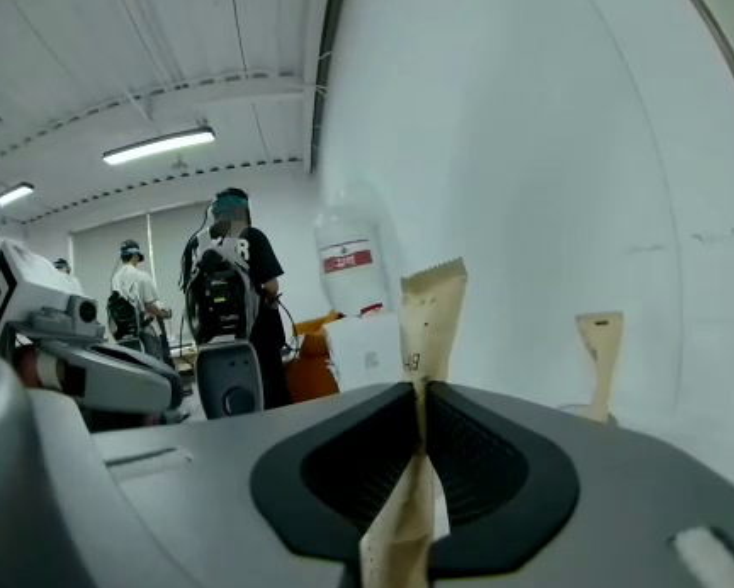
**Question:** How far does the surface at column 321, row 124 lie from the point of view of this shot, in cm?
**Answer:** It's roughly 246.4 centimeters from the lens.

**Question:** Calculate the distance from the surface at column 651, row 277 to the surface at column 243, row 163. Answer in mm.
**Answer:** Just about 4619 millimeters.

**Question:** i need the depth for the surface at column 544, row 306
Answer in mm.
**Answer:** About 320 millimeters.

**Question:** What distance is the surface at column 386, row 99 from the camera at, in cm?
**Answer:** 72.0 centimeters.

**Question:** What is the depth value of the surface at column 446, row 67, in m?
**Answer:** About 0.389 meters from the camera.

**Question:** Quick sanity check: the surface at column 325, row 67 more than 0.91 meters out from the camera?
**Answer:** Yes.

